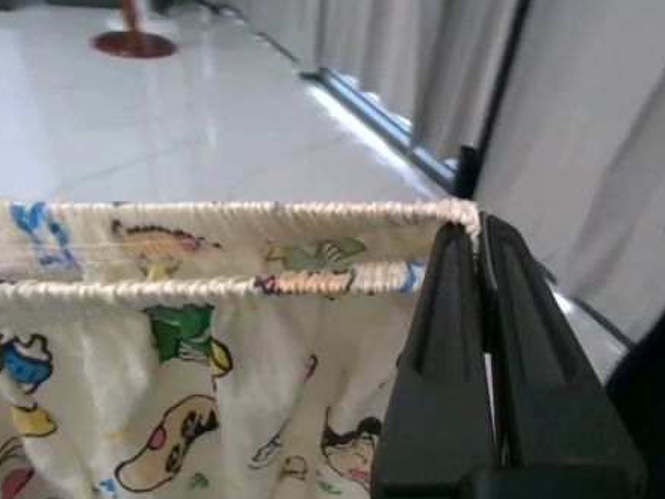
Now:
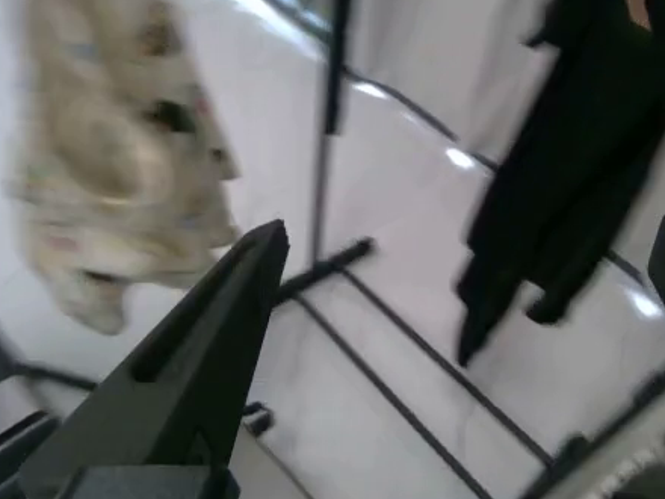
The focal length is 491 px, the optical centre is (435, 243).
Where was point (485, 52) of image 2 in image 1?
[594, 198]
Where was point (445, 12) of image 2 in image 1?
[553, 158]
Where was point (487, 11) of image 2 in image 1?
[598, 160]
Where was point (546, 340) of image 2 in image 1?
out of view
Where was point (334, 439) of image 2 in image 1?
out of view
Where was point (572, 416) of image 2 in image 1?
out of view
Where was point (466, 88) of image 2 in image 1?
[571, 231]
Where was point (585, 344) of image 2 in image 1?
out of view
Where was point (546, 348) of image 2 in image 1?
out of view
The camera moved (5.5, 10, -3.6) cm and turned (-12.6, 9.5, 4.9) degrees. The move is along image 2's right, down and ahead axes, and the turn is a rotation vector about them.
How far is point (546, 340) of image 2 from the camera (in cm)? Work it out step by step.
In image 1: out of view, so can't triangulate
Depth: about 130.4 cm
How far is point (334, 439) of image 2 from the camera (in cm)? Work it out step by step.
In image 1: out of view, so can't triangulate
Depth: about 99.9 cm
